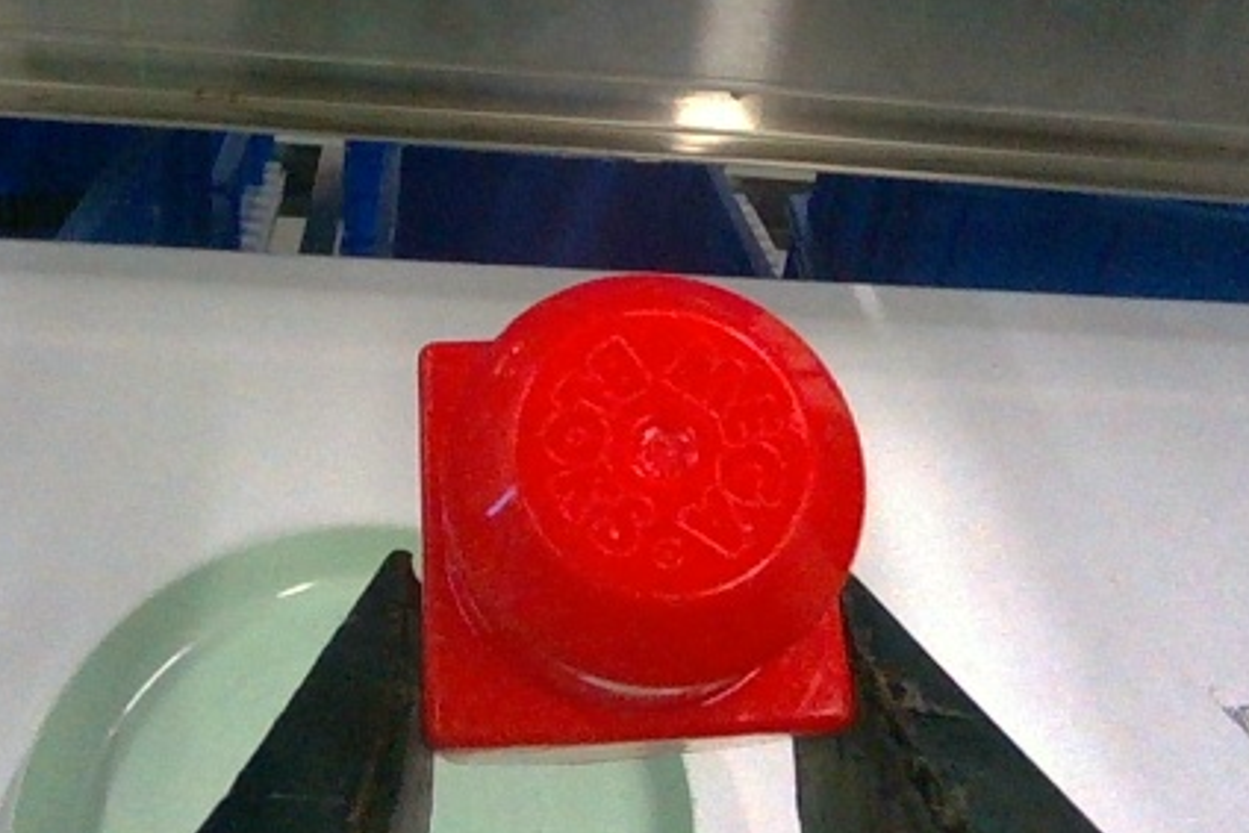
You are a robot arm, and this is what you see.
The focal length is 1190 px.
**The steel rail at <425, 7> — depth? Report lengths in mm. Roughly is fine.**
424

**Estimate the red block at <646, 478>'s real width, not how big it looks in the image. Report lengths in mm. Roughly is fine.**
32

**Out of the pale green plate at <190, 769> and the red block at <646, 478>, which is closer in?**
red block

